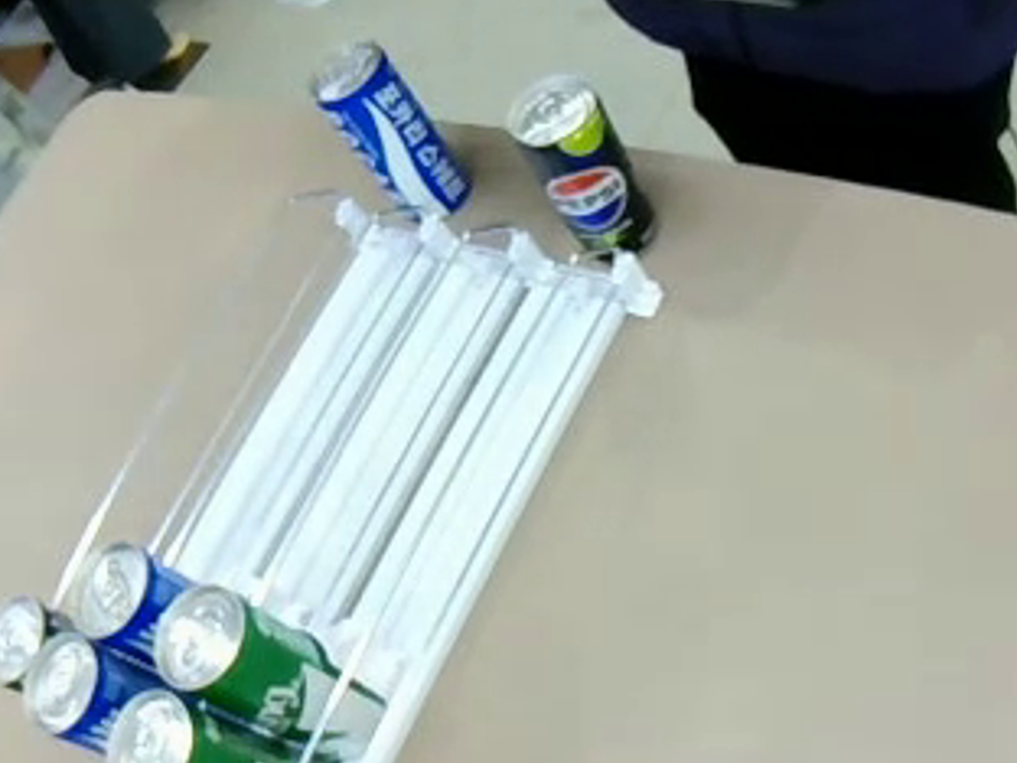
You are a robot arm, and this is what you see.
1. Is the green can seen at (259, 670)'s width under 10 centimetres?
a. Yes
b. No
a
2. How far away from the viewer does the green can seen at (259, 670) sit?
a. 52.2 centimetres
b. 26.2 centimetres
a
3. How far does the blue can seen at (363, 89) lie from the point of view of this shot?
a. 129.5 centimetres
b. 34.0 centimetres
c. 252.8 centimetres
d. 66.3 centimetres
d
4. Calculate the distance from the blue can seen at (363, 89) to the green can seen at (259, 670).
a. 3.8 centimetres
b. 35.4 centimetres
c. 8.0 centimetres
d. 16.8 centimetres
b
